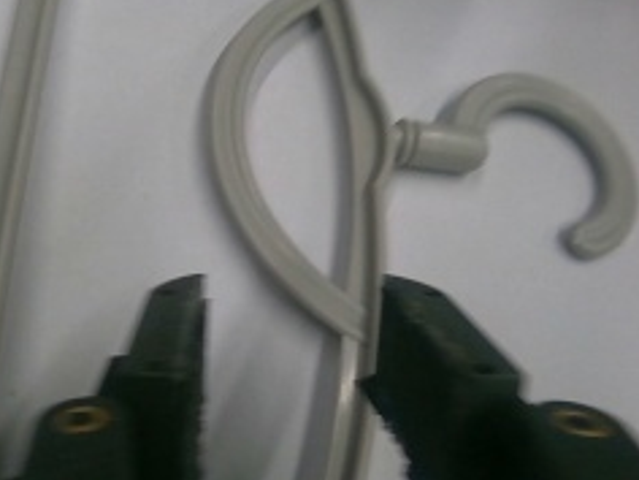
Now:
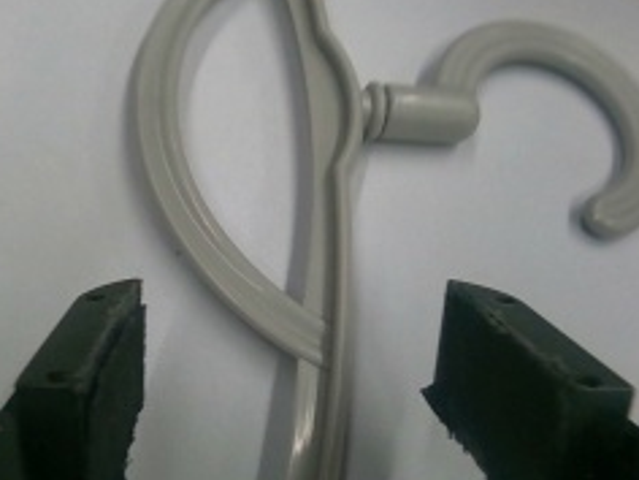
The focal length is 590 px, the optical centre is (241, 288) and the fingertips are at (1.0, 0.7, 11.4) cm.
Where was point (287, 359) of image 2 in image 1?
[332, 336]
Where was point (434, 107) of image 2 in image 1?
[451, 142]
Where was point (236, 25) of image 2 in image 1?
[296, 62]
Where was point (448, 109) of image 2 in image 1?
[462, 145]
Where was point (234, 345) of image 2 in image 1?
[288, 324]
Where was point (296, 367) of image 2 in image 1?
[340, 342]
